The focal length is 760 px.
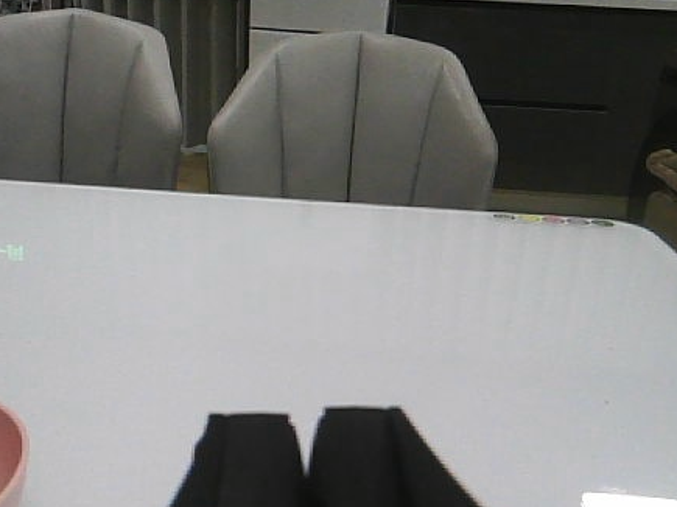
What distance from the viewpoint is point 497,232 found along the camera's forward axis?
84.8cm

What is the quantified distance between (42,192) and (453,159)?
0.640 metres

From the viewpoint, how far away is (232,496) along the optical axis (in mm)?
93

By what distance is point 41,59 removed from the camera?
1.338m

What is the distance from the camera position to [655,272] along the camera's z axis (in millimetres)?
766

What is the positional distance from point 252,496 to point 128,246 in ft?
2.196

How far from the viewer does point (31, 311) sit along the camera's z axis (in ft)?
1.934

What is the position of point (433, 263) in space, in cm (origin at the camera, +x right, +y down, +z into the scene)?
(9.2, 1.0, 74.9)

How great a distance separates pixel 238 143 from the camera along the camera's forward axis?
1238mm

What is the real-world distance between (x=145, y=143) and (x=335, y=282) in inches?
27.73

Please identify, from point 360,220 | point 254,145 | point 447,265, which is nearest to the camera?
point 447,265

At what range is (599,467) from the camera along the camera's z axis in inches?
18.06

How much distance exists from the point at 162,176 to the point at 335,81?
1.101ft

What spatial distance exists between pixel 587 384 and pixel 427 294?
6.61 inches

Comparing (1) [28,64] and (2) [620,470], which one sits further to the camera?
(1) [28,64]

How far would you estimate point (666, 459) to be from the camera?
1.546 feet

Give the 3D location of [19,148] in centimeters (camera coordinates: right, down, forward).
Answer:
(-57.0, -18.8, 134.4)

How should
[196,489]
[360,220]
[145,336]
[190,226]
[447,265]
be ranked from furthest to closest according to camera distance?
[360,220]
[190,226]
[447,265]
[145,336]
[196,489]

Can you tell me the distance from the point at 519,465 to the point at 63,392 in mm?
285

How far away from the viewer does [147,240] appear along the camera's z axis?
754 millimetres

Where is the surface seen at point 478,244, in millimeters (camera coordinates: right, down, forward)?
(144, -9, 805)

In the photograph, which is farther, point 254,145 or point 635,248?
point 254,145

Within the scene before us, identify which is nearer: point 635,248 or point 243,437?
point 243,437
